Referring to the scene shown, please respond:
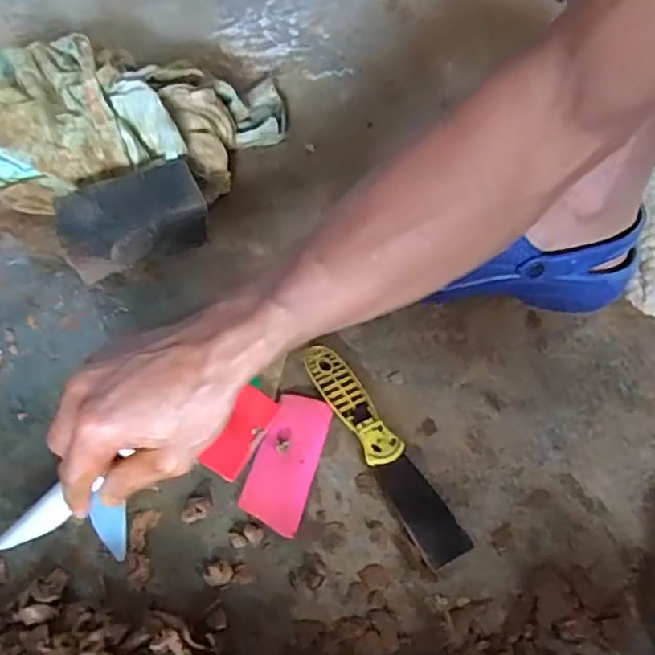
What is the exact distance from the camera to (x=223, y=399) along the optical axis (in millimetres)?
361

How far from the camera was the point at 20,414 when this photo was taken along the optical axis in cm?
46.4

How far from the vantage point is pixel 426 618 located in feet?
1.273

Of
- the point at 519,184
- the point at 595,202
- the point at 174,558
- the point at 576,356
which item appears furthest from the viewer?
the point at 576,356

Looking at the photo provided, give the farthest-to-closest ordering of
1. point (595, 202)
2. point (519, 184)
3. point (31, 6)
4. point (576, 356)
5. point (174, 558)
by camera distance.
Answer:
point (31, 6) > point (576, 356) > point (595, 202) > point (174, 558) > point (519, 184)

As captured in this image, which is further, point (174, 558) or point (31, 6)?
point (31, 6)

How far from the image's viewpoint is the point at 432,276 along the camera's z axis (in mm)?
380

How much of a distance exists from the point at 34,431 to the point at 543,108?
404 mm

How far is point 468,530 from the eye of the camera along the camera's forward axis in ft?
1.402

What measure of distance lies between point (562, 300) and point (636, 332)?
79 mm

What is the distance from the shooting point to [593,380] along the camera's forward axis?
0.504 meters

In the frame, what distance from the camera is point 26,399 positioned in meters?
0.472

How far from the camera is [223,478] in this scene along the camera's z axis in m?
0.441

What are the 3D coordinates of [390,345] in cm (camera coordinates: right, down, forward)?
(5.2, 2.0, 51.3)

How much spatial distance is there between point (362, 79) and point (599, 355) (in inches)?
15.09

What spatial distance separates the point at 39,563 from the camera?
398 mm

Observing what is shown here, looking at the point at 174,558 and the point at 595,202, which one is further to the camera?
the point at 595,202

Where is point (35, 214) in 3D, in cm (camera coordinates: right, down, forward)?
(-26.6, -9.6, 58.3)

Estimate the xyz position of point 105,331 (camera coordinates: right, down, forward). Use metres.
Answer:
(-0.184, 0.008, 0.515)

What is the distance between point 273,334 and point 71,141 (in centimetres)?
32.3

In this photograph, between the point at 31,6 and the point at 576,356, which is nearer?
the point at 576,356

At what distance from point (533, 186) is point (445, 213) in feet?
0.172

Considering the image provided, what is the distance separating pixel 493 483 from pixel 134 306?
325 mm
